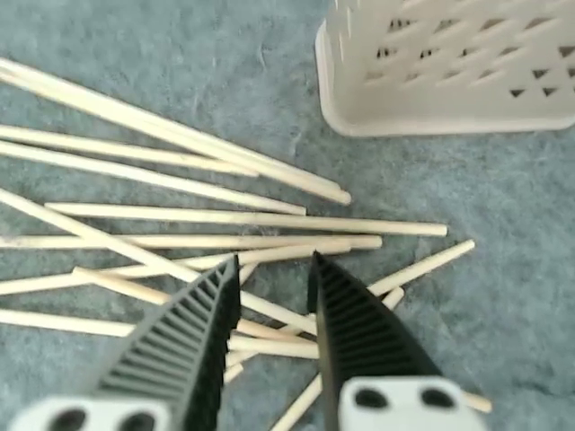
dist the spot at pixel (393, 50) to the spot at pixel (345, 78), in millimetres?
About 31 millimetres, straight-line.
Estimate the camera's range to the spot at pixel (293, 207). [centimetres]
It's roughly 20.1 centimetres from the lens.
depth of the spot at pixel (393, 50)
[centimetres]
14.8 centimetres, roughly.
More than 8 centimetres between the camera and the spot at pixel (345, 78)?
yes
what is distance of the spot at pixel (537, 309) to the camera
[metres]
Around 0.197 metres.
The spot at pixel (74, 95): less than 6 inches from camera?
no
